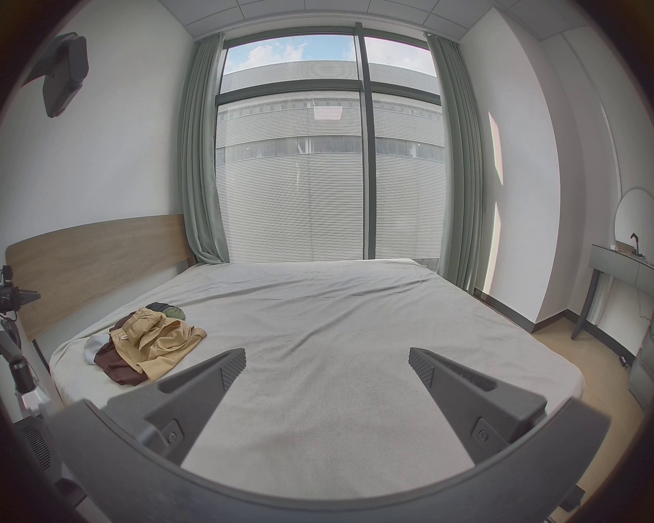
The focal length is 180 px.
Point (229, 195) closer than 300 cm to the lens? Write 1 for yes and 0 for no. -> 1
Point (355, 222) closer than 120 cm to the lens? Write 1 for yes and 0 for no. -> 0
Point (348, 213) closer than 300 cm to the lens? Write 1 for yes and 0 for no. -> 1
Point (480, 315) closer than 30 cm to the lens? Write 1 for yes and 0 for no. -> 0
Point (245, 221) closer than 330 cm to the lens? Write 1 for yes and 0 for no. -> 1
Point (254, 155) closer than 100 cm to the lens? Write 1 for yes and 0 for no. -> 0
